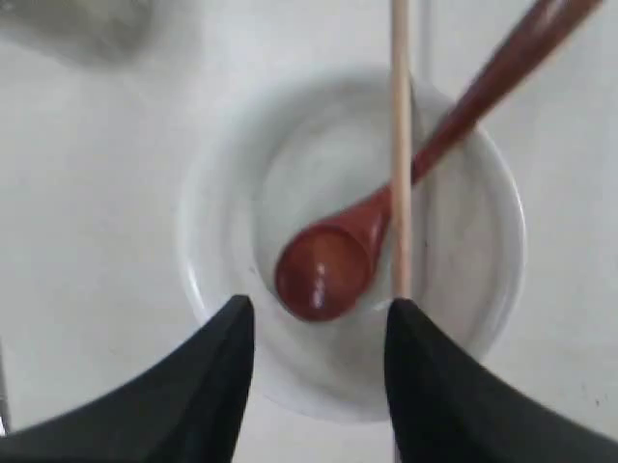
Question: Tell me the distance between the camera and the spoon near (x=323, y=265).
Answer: Roughly 20.2 cm

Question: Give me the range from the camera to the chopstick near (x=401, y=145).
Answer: Roughly 21.9 cm

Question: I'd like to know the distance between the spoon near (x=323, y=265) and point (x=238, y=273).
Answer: Roughly 5.6 cm

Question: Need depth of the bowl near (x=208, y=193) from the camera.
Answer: Roughly 23.7 cm

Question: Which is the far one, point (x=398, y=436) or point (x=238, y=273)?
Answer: Point (x=238, y=273)

